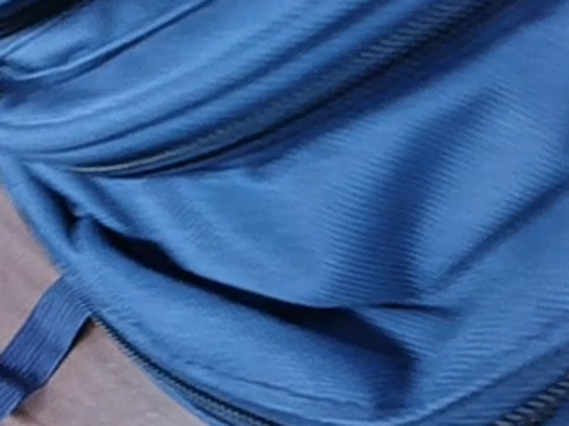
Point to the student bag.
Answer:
[398,91]

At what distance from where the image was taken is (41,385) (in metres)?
0.246

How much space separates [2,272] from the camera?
0.935 ft

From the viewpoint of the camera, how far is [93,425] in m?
0.227

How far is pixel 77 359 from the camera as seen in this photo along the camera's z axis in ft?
0.795

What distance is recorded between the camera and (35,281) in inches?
10.69

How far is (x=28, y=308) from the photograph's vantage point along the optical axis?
0.877 ft

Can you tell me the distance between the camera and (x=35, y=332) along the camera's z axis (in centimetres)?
25.7
